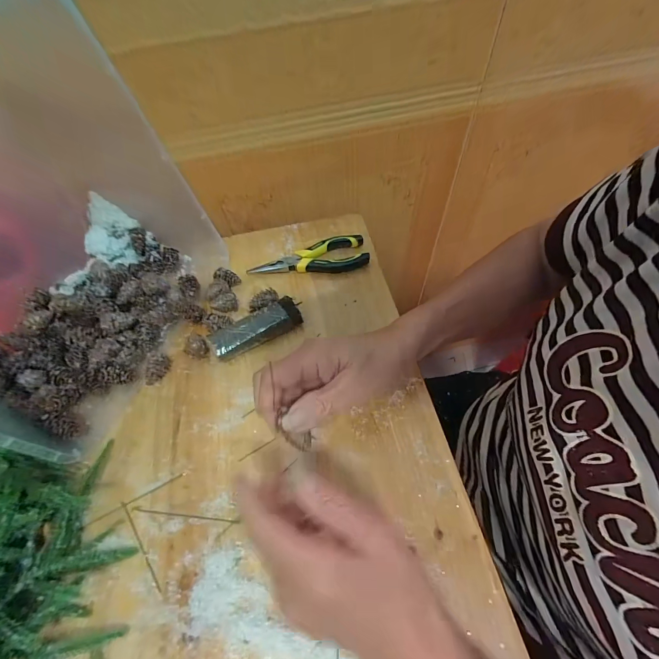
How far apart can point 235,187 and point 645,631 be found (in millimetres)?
581

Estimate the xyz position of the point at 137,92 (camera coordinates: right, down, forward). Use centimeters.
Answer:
(-21.5, -26.6, 36.3)

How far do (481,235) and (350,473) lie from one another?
56.3cm

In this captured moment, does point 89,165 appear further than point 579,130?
No

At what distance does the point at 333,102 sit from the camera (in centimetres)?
41.7

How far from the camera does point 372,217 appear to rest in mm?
602

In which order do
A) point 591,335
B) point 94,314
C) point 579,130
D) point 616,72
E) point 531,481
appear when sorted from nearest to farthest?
point 591,335 < point 531,481 < point 94,314 < point 616,72 < point 579,130

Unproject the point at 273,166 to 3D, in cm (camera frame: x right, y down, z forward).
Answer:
(-8.3, -23.9, 47.5)

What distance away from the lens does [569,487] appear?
0.725ft

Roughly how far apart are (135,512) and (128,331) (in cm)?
18.9

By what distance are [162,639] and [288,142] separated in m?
0.539

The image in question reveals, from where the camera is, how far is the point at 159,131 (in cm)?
40.0

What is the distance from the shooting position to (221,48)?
361 mm

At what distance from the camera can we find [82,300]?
0.368 meters

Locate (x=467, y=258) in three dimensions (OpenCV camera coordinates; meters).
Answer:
(0.301, -0.154, 0.705)

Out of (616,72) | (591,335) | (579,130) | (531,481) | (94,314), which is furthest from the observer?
(579,130)

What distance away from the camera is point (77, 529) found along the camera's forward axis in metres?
0.289

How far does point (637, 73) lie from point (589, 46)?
0.111 metres

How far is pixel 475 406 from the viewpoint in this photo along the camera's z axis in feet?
1.436

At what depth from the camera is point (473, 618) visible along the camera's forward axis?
0.250 meters

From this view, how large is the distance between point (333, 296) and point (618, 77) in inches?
20.89

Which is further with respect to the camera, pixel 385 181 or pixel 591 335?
pixel 385 181

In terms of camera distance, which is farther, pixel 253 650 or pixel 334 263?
pixel 334 263
